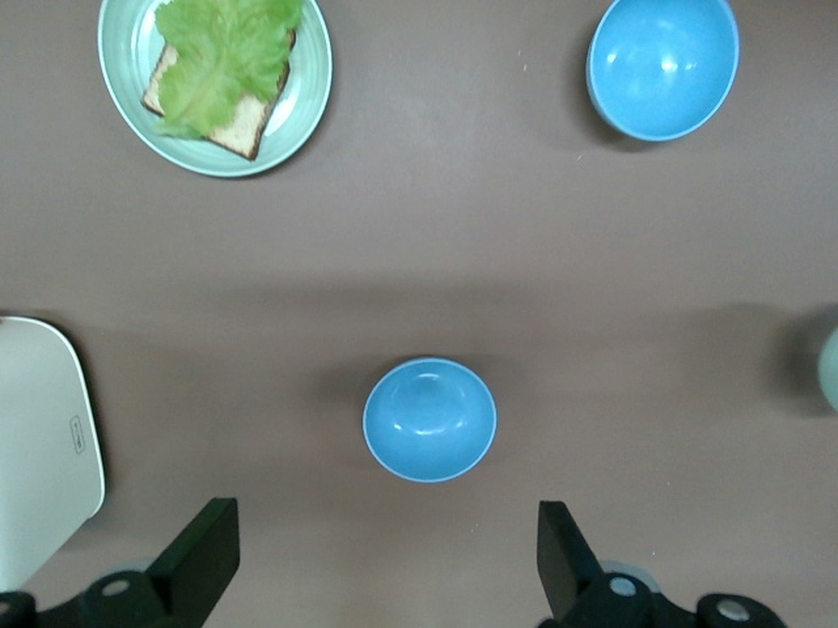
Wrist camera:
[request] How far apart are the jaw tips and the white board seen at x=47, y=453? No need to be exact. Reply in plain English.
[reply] The straight-line distance between the gripper tips and the white board seen at x=47, y=453 is 0.45 m.
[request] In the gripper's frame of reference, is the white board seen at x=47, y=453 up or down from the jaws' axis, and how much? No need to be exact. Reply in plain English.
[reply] The up/down move of the end effector in its own frame that lines it up with the white board seen at x=47, y=453 is 0.09 m down.
